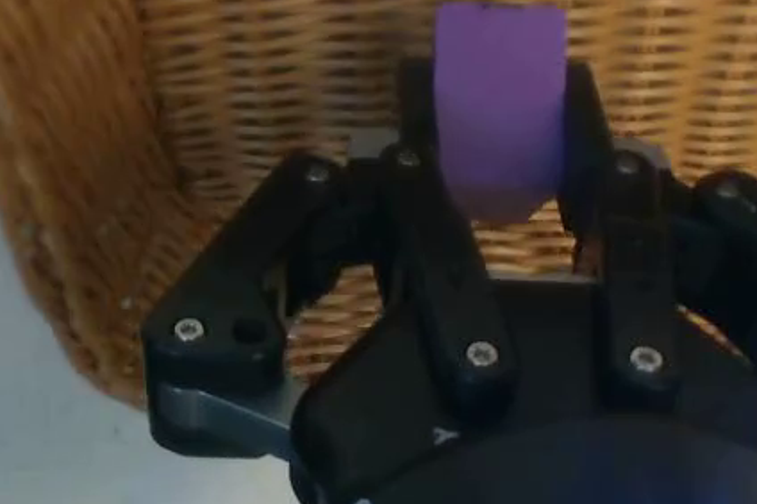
Looking at this picture, how long is the purple triangular block?
Answer:
At its longest, the purple triangular block measures roughly 4.2cm.
The purple triangular block width?
Answer:
A gripper closing on the purple triangular block needs an opening of about 2.5cm.
What's the distance to the purple triangular block from the camera position?
Answer:
From the lens, the purple triangular block is about 20.7cm away.
